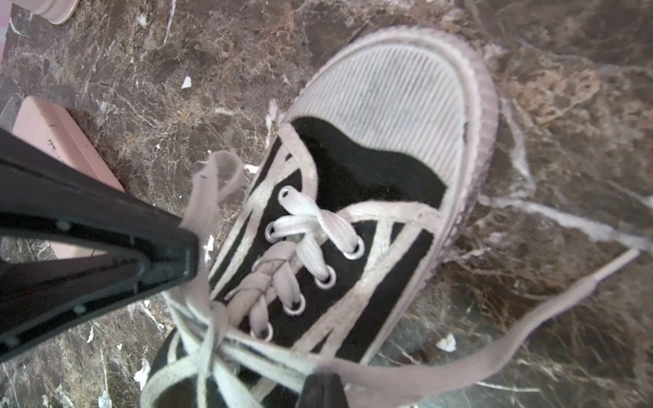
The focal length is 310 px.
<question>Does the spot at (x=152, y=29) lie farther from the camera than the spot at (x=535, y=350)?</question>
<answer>Yes</answer>
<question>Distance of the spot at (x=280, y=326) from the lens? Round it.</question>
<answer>0.11 meters</answer>
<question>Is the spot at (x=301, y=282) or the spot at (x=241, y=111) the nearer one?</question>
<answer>The spot at (x=301, y=282)</answer>
